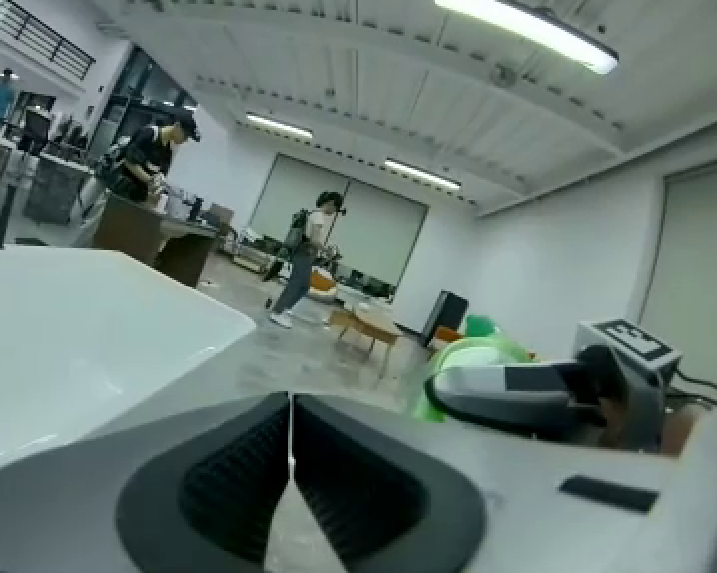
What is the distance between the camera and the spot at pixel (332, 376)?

Approx. 251 centimeters

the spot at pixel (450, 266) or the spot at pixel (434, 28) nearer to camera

The spot at pixel (434, 28)

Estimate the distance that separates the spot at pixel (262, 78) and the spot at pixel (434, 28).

Approx. 270 centimeters

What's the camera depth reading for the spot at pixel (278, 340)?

Approx. 272 centimeters

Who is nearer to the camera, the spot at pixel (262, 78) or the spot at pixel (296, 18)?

The spot at pixel (296, 18)

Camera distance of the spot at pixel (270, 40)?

Approx. 263 centimeters

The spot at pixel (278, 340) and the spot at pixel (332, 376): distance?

Approx. 61 centimeters

